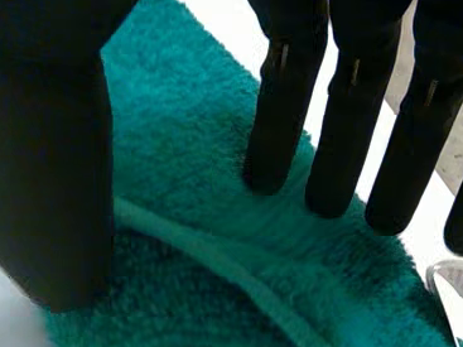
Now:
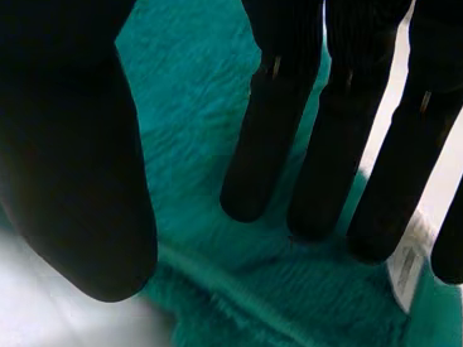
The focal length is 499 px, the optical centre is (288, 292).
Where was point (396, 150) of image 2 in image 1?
moved
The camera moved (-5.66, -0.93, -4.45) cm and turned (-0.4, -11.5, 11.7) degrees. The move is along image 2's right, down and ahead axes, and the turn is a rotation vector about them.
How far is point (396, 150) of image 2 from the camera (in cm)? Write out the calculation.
Match in image 1: it moved, so can't triangulate
Estimated depth ~ 14.0 cm
